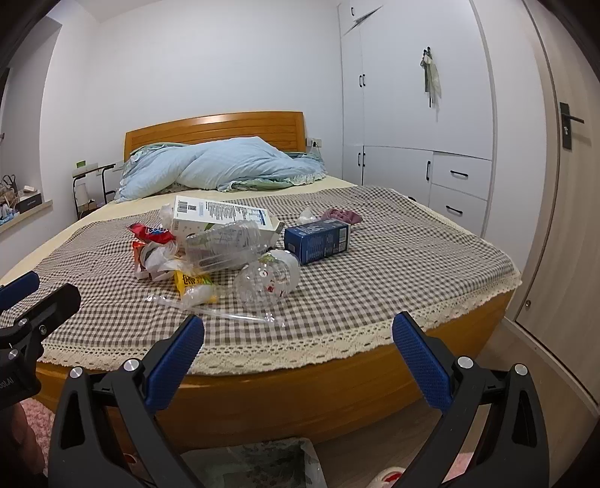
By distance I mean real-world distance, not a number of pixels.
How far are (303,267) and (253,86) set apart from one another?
2.155 m

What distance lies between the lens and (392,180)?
5.205ft

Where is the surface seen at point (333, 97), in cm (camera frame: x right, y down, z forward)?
(37.5, -159.1, 203.7)

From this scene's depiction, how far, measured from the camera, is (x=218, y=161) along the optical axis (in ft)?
4.096

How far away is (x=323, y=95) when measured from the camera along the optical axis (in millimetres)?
2005

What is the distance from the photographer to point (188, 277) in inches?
13.07

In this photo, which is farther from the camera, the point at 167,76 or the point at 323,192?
the point at 167,76

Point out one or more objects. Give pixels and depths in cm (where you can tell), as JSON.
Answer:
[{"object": "clear crushed bottle", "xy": [268, 280]}, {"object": "blue box", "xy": [319, 240], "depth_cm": 44.3}, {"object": "plastic bag", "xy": [263, 464]}, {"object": "door", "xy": [570, 188]}]

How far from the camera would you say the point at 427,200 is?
4.173 ft

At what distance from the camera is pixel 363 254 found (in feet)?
1.576

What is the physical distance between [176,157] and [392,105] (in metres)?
1.604

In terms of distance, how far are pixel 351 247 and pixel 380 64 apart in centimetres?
175.9

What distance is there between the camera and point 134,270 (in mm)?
368

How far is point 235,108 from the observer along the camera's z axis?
185.5cm

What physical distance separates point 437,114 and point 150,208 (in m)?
1.676

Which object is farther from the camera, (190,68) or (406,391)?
(190,68)

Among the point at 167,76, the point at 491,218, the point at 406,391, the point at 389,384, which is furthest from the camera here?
the point at 167,76

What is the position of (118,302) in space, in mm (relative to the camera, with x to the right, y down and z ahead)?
(-302, 91, 295)
